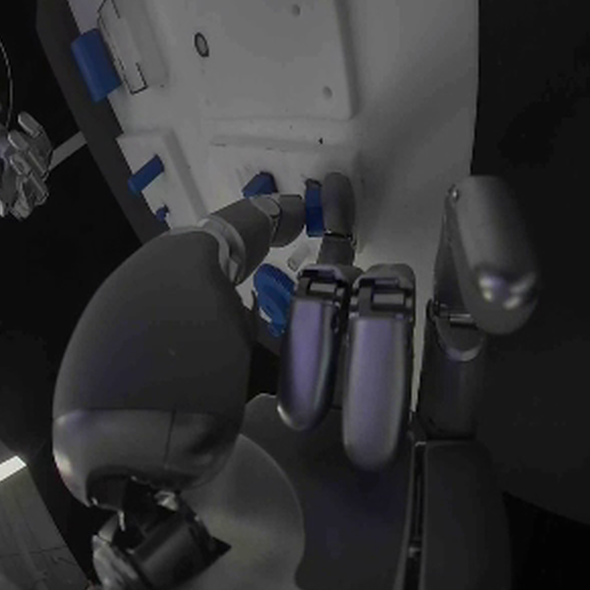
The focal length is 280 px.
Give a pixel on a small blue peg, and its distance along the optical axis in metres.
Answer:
(317,201), 0.138 metres

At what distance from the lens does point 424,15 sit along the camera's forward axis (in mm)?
70

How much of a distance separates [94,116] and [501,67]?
0.556 meters

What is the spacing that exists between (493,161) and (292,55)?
9.2 cm

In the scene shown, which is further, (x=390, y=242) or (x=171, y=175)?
(x=171, y=175)

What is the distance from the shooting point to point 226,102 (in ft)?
0.472

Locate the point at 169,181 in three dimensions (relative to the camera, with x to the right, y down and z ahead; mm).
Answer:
(-130, -92, 255)

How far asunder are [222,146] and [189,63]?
5.1cm

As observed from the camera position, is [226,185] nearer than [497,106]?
No

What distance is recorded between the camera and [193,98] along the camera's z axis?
171 mm

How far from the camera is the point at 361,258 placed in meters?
0.171

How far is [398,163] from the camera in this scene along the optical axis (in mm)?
116

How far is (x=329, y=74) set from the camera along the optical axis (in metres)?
0.098

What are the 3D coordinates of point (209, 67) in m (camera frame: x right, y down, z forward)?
(-0.049, -0.105, 0.133)

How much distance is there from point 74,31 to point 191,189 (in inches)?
11.87

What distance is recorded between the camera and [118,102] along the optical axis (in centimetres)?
25.0

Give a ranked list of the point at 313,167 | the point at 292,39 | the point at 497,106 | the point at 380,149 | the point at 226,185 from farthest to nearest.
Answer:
the point at 226,185 > the point at 313,167 > the point at 380,149 > the point at 292,39 > the point at 497,106

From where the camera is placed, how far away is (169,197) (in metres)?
0.281
